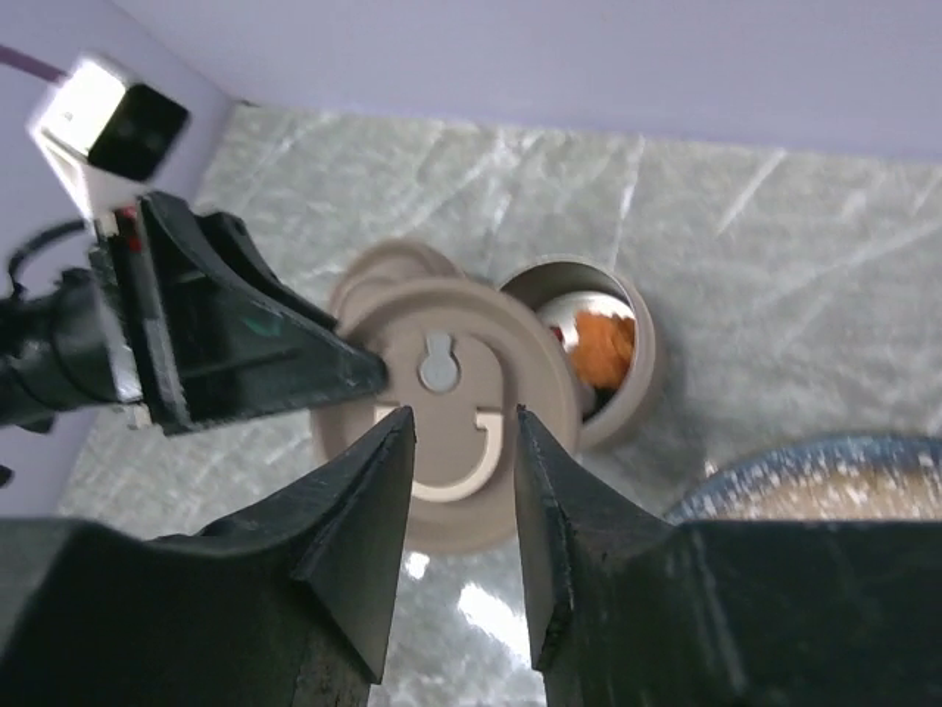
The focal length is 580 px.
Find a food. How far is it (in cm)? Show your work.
Location: (604, 352)
Endpoints: (596, 388), (607, 315)
Size in pixels = √((607 - 596)² + (388 - 315)²) = 74 px
True size ≈ 4.0 cm
Depth = focal length × true size / size in pixels = 580 × 4.0 / 74 = 31.4 cm
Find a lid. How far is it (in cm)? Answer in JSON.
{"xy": [468, 354], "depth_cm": 24.2}
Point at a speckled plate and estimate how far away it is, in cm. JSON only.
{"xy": [842, 477], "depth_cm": 28.0}
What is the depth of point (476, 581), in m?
0.378
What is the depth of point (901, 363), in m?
0.291
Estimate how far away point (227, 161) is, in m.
0.680
